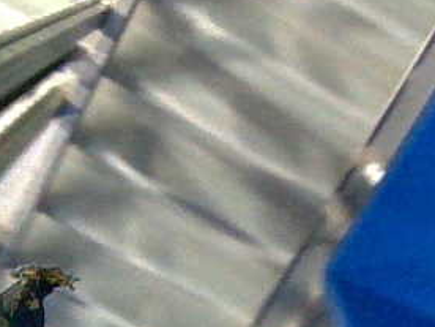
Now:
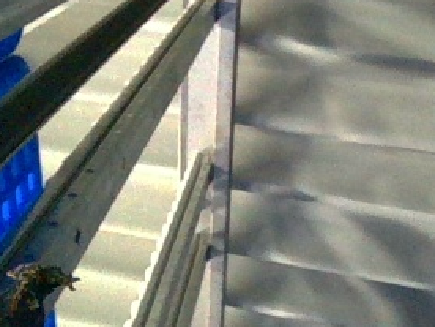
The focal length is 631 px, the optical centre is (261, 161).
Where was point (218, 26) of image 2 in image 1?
[56, 123]
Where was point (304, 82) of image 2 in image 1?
[114, 196]
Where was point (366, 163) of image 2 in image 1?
[143, 287]
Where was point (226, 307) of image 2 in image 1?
out of view
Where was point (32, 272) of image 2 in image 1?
on the gripper
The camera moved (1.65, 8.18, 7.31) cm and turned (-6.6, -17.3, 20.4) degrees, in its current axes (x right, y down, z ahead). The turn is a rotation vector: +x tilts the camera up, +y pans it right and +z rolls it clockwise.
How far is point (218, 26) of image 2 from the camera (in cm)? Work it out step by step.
Same point in image 1: (56, 123)
Lens distortion: small
Corrected for the turn = (56, 123) rotated by (6.6, 17.3, -20.4) degrees = (236, 92)
Disparity in y = 92 − 26 = 66 px
Pixels from centre = 92 − 161 = -69 px
Depth = (focal length × move down − pixels from centre × move ahead) / disparity = (631 × 8.18 − (-69) × 7.31) / 66 = (5161.58 − (-504.39)) / 66 = 5665.97 / 66 = 85.8 cm
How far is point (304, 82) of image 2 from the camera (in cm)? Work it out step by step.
Same point in image 1: (114, 196)
Lens distortion: small
Corrected for the turn = (114, 196) rotated by (6.6, 17.3, -20.4) degrees = (312, 139)
Disparity in y = 139 − 82 = 57 px
Pixels from centre = 139 − 161 = -22 px
Depth = (focal length × move down − pixels from centre × move ahead) / disparity = (631 × 8.18 − (-22) × 7.31) / 57 = (5161.58 − (-160.82)) / 57 = 5322.4 / 57 = 93.4 cm
